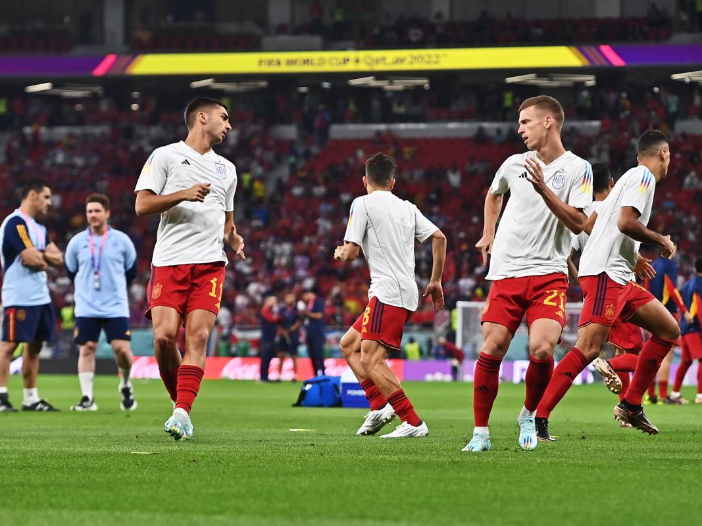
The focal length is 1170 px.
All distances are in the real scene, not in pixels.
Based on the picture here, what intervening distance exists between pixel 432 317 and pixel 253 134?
17481mm

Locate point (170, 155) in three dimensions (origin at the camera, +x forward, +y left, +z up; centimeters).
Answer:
(912, 141, 84)

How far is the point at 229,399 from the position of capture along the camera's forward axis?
1827 cm

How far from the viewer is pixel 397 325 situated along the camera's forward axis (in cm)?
982

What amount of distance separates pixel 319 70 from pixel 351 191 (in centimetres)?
498

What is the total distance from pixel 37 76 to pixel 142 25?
5.33 metres

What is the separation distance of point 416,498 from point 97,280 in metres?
9.78

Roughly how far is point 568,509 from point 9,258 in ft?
34.1

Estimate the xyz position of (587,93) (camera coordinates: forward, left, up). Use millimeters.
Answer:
(43855, -8878, 6350)

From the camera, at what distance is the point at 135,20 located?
4924 cm

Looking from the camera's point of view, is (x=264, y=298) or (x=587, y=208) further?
(x=264, y=298)

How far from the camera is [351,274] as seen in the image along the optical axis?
36.4 m

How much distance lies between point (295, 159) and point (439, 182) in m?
6.06

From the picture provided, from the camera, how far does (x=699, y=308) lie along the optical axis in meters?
17.8

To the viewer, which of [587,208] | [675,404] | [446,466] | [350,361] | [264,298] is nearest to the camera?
[446,466]

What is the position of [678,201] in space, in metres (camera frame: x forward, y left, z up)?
(37.43, -10.48, 1.97)

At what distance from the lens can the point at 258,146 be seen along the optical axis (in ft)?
147

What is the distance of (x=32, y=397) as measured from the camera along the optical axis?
14.0 meters

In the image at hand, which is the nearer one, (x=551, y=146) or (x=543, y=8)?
(x=551, y=146)

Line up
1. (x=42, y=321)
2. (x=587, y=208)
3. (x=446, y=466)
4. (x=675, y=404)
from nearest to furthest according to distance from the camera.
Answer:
(x=446, y=466), (x=587, y=208), (x=42, y=321), (x=675, y=404)

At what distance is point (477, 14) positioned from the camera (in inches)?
1835

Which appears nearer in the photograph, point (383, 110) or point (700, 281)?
point (700, 281)

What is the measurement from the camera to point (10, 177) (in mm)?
44738
